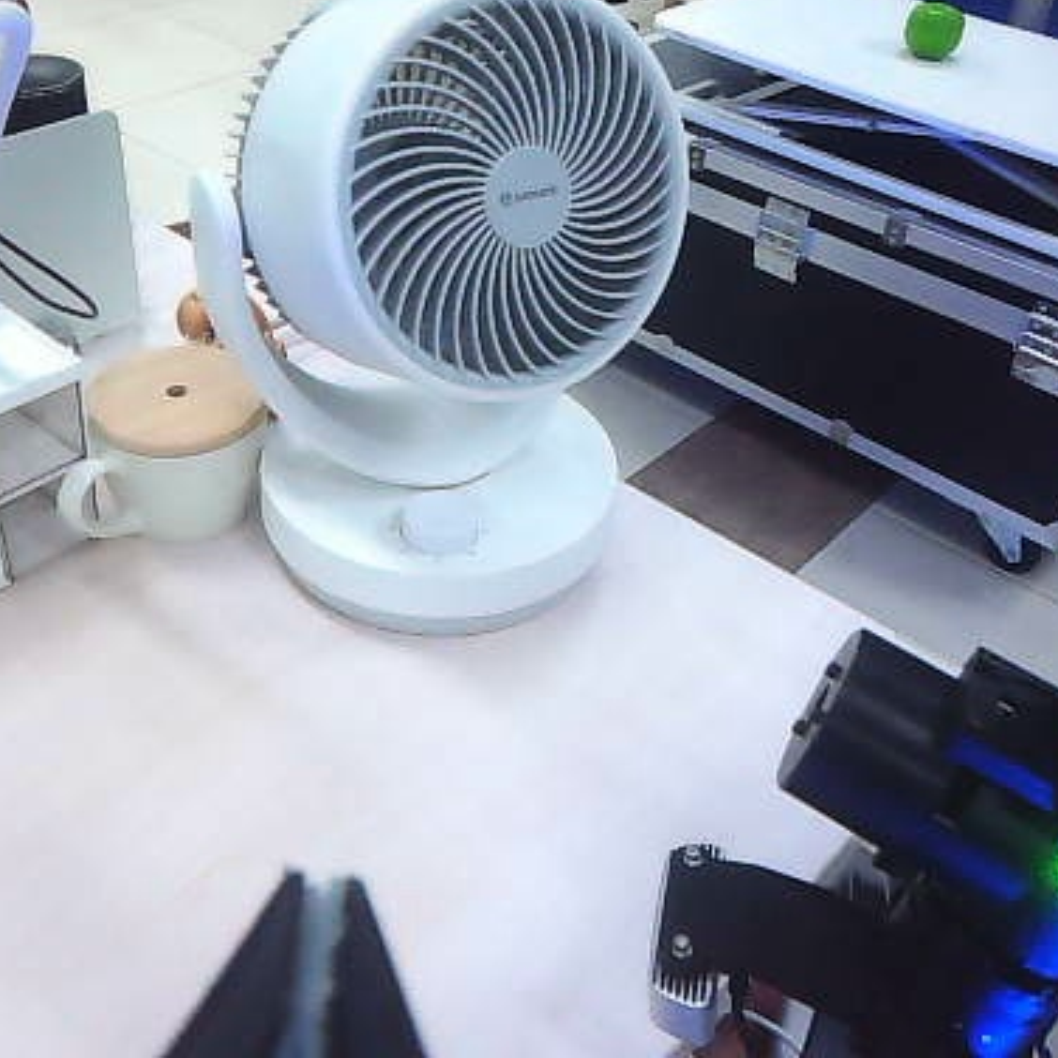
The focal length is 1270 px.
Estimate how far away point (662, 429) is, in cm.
210.6
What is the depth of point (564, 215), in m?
0.594
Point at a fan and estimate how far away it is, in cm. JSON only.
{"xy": [462, 206], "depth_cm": 57.4}
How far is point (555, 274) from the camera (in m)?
0.605
